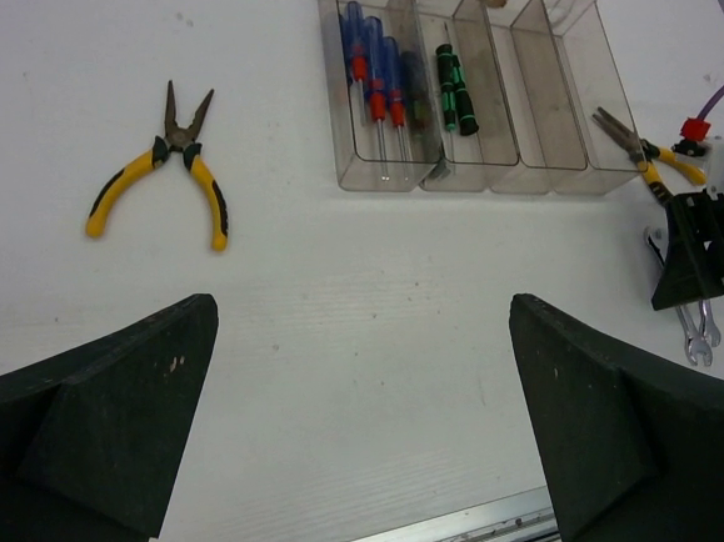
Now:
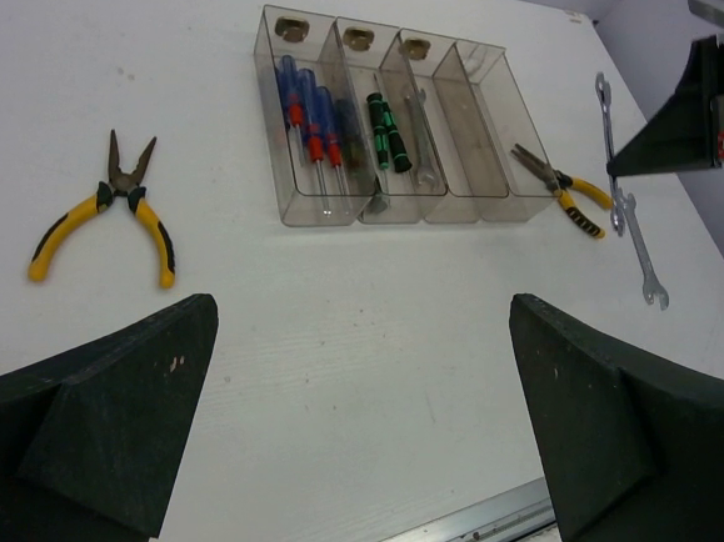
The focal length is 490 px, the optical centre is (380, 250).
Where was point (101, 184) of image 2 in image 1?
[157, 139]
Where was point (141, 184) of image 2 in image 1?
[197, 140]
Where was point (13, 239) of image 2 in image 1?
[72, 192]
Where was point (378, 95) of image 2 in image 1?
[448, 47]
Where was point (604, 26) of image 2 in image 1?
out of view
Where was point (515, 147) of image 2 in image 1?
[598, 111]
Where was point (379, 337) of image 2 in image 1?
[433, 313]
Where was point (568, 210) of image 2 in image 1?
[652, 185]
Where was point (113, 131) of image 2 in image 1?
[170, 82]
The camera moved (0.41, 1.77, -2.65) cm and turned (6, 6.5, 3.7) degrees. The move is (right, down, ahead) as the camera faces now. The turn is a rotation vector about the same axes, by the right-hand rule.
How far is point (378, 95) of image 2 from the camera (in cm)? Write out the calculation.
Same point in image 1: (448, 47)
Lens distortion: small
Corrected for the turn = (448, 47) rotated by (-6, -6.5, -3.7) degrees = (380, 104)
Parallax in y = 104 - 95 = 9 px, too small to triangulate
Depth ≈ 56.7 cm
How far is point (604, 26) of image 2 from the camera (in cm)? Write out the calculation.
Same point in image 1: out of view, so can't triangulate
Depth ≈ 92.8 cm
